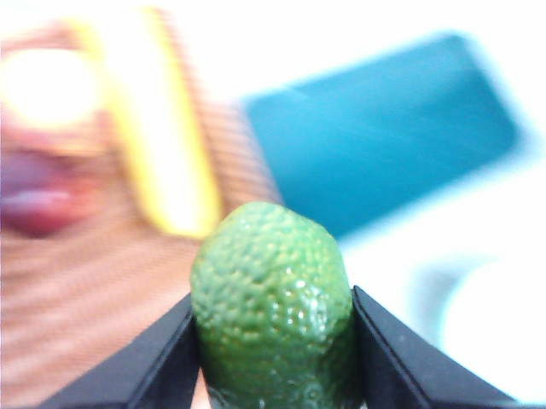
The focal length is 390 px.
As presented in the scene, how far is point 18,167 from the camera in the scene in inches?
9.60

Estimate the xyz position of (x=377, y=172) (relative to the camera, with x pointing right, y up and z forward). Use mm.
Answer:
(89, 30, 353)

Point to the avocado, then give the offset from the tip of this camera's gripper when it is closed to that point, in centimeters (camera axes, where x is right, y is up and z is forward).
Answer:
(271, 319), offset (-0.3, 0.4, -3.5)

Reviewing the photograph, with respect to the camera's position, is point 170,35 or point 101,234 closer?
point 101,234

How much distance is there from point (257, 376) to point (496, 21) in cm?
47.8

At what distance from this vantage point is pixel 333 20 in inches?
15.60

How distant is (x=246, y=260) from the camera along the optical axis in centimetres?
9.5

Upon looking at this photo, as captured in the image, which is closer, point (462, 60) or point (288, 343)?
point (288, 343)

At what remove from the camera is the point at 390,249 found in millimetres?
337

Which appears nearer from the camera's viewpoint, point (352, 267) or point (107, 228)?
point (107, 228)

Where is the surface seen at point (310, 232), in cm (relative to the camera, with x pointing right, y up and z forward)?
(0.8, -0.7, 10.6)

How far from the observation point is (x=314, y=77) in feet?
1.218

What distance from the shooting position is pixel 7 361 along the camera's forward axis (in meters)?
0.262

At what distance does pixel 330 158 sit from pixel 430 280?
137 mm

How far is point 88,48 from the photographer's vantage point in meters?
0.303

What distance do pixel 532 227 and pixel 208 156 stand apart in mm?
304

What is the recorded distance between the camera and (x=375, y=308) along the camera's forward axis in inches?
4.09

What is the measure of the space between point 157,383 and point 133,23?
0.981ft
